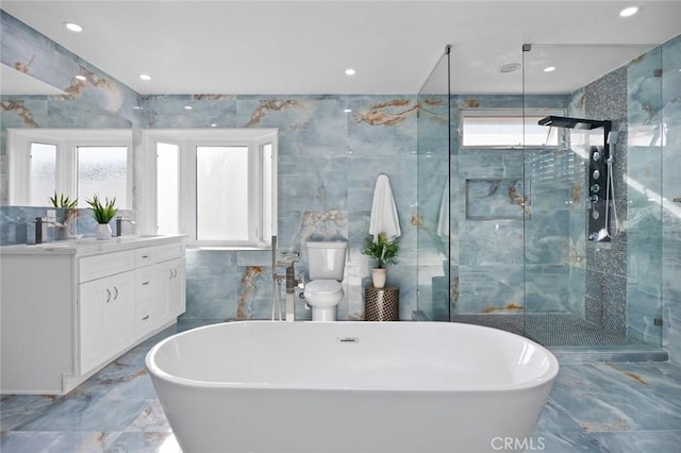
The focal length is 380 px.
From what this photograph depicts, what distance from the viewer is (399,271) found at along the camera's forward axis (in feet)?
12.2

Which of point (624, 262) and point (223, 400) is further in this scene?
point (624, 262)

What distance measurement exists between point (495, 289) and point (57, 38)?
376 cm

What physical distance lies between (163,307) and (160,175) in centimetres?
136

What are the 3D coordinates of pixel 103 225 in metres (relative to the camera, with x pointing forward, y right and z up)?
(2.82, -1.77, 0.00)

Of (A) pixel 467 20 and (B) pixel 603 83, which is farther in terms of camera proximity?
(B) pixel 603 83

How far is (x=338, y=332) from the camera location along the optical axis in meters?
2.00

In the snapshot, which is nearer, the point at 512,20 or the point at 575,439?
the point at 575,439

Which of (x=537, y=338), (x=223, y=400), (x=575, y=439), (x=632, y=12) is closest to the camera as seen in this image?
(x=223, y=400)

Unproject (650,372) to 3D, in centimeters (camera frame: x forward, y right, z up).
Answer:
(253, 208, -98)

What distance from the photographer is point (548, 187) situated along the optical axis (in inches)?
122

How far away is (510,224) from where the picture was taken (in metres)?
3.38

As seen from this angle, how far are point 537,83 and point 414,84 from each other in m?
1.00

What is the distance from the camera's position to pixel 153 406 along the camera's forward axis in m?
2.12

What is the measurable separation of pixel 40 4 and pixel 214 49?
3.16ft

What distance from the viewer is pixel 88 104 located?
9.55 ft

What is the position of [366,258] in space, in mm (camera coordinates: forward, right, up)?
(3711, 256, -319)

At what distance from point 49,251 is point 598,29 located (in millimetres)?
3653

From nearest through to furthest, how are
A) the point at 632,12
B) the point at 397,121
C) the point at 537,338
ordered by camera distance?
the point at 632,12, the point at 537,338, the point at 397,121

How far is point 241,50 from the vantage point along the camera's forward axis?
2691mm

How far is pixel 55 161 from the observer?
257 cm

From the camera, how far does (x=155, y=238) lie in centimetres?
306

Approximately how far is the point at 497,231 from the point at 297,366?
87.7 inches
